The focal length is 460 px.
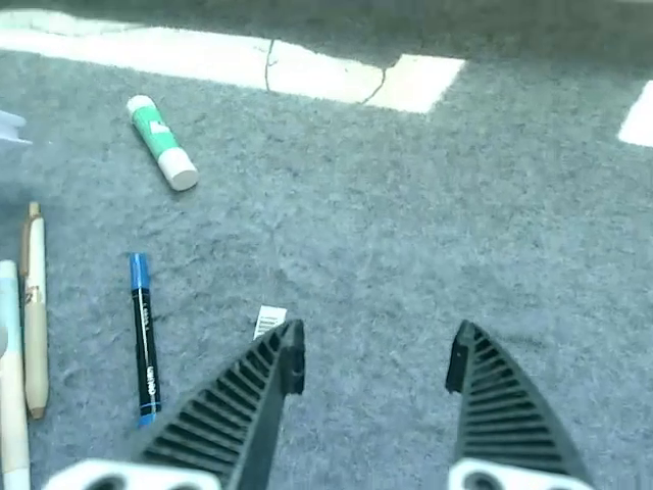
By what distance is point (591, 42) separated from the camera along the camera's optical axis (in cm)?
37.8

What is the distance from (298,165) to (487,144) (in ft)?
0.444

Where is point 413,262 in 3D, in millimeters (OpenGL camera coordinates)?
(47, -11, -286)

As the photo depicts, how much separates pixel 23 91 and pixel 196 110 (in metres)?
0.145

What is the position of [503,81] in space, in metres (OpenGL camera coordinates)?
(0.128, 0.128, -0.359)

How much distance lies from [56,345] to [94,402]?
0.044 metres

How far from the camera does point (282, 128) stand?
0.342 m

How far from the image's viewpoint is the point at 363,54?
0.378 meters

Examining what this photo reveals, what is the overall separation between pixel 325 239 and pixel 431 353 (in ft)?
0.314

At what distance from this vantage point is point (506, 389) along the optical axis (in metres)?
0.097

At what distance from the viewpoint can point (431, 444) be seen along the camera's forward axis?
238mm

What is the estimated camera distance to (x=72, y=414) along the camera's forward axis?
0.819 ft

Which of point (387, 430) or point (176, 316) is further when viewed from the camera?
point (176, 316)

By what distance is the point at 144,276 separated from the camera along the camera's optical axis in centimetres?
28.0

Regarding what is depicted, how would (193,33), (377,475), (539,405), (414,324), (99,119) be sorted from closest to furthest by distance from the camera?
(539,405) → (377,475) → (414,324) → (99,119) → (193,33)

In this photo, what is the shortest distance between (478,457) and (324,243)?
0.219 meters

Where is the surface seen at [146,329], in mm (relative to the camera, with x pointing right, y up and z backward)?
(-110, -48, -264)

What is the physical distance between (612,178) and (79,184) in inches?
14.41

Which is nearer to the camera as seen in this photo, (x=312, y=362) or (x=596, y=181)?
(x=312, y=362)

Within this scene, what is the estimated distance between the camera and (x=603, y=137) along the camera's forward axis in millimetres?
329

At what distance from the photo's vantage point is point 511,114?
342mm

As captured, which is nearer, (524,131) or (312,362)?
(312,362)

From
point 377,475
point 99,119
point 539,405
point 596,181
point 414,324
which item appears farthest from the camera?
point 99,119
